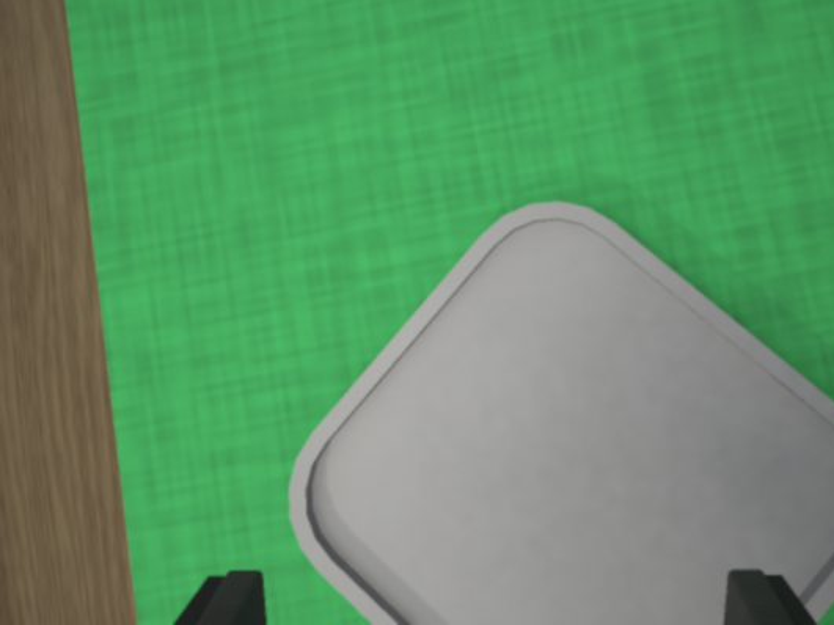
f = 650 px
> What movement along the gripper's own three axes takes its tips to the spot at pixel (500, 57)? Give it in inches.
right: 0.1 / up: 4.9 / forward: 9.2
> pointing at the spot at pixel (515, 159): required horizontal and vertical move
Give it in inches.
right: 0.4 / up: 2.9
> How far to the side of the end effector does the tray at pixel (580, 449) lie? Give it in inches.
right: 1.5
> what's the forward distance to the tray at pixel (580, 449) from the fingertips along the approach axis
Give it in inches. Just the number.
6.6
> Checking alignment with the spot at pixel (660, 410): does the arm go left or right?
right
